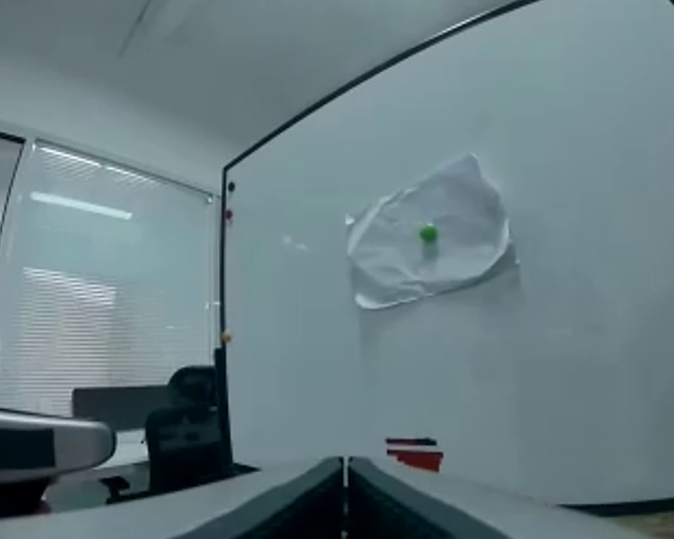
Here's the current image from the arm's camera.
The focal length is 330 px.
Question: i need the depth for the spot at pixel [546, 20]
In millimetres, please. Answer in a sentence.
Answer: The camera sees the spot at pixel [546, 20] at a depth of 481 mm.

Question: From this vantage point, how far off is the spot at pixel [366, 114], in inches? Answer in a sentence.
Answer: Along the camera's viewing axis, the spot at pixel [366, 114] is 27.7 in out.

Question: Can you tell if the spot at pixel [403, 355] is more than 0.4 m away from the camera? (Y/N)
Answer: Y

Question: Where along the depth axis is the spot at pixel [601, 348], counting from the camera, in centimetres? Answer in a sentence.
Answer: The range from the camera to the spot at pixel [601, 348] is 36.4 cm.

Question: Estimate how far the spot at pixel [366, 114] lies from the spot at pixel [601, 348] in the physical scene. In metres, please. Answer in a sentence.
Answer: A string stretched from the spot at pixel [601, 348] to the spot at pixel [366, 114] would measure 0.636 m.

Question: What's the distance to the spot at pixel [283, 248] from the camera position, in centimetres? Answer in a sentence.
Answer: Seen from the camera, the spot at pixel [283, 248] lies at a depth of 78.3 cm.

